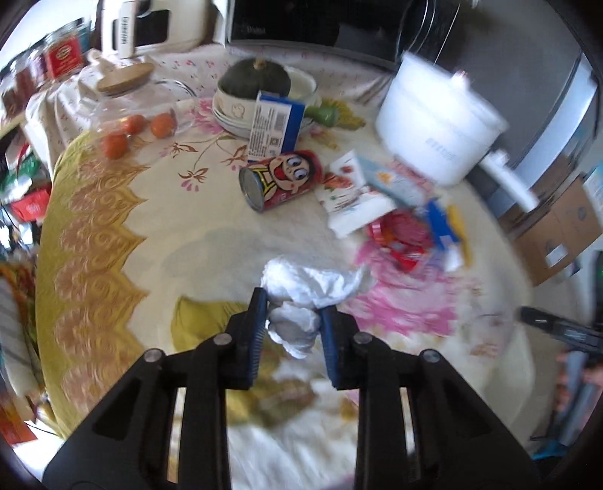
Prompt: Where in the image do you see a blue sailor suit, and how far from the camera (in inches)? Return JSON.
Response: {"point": null, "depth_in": null}

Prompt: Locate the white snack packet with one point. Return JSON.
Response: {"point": [352, 196]}

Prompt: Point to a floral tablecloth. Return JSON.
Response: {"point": [211, 241]}

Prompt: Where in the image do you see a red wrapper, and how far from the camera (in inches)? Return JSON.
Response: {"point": [399, 236], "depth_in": 9.2}

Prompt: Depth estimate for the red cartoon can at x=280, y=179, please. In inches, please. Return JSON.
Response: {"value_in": 9.0}

